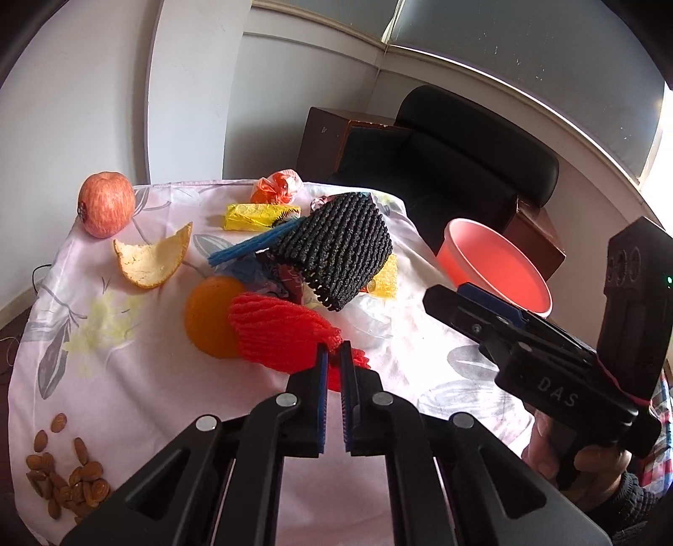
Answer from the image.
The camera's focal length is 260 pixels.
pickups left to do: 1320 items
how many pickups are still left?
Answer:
there are 1320 items left to pick up.
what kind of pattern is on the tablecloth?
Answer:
a leaf and flower print
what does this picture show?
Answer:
a black gripper reaching toward a red foam net on a cloth-covered table scattered with fruit, nuts, peel and wrappers.
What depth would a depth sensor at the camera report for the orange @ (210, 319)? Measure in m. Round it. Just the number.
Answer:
0.18
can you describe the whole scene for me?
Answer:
a table with a pale printed cloth holds a reddish round fruit, a piece of peel, an orange, a pile of almonds, some wrappers and red and black netting. black gripper jaws reach in from the bottom, and another black device marked das is held by a hand on the right. behind the table there's a black chair and a pinkish-red tub.
